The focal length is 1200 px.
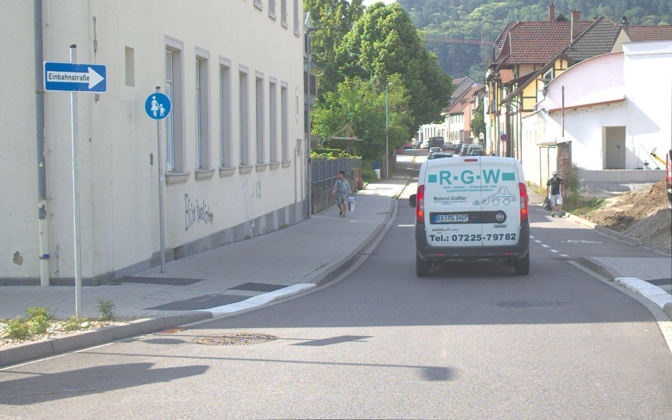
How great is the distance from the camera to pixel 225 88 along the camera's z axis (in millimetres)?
24256

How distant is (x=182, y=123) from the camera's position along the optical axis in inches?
842

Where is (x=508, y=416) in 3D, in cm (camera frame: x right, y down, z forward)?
(110, 131, 753)

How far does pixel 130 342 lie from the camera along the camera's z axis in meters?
11.4

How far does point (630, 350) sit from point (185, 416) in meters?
4.20

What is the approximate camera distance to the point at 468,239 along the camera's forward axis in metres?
17.7

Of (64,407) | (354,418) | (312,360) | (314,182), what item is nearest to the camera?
(354,418)

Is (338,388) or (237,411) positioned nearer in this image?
(237,411)

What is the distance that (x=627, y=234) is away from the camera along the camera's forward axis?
32235 mm

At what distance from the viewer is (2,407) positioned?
8.09 m

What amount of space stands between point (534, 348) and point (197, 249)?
1200 cm

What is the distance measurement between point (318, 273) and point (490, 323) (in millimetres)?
6465

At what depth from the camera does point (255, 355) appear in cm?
1020

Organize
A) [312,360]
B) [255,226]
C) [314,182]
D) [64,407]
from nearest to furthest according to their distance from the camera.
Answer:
[64,407]
[312,360]
[255,226]
[314,182]

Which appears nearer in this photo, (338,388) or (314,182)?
(338,388)

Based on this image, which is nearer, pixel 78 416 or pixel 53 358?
pixel 78 416

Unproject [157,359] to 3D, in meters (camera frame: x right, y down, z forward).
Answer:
(-1.48, 1.29, 10.06)

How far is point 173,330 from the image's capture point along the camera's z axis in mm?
12194

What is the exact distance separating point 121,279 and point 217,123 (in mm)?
7448

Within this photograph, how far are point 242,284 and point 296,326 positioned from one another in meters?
4.50

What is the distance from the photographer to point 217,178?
23502 millimetres

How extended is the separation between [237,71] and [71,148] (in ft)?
34.2

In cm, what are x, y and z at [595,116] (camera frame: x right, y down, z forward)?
(1269, -432, 5821)
